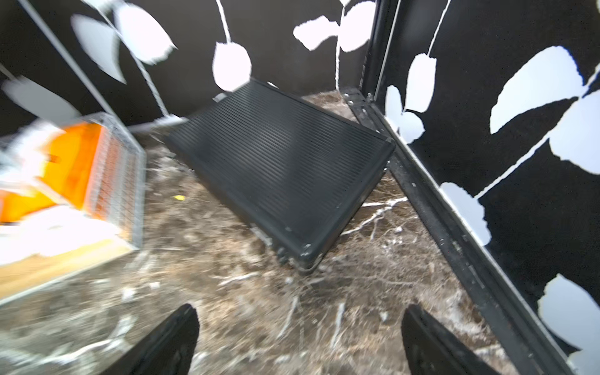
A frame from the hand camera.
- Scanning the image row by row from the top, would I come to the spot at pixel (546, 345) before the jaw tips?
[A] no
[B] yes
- [A]
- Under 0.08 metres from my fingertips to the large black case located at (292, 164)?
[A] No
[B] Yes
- [A]
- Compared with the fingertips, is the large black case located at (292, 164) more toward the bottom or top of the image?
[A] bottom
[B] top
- [B]
